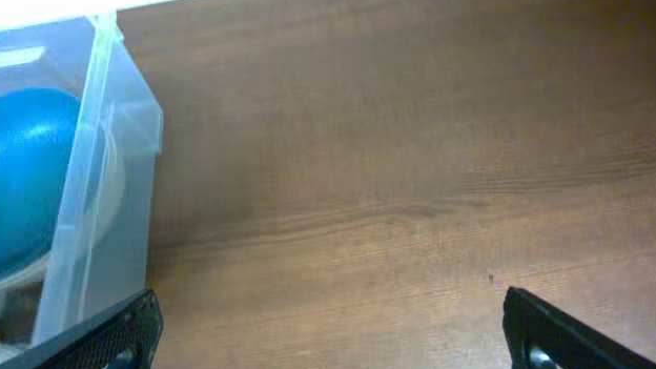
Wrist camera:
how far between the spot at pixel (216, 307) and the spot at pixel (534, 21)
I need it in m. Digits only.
0.531
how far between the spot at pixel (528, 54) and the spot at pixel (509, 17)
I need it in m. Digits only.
0.070
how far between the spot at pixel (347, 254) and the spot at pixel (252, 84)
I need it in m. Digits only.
0.253
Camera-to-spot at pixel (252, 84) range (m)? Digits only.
0.439
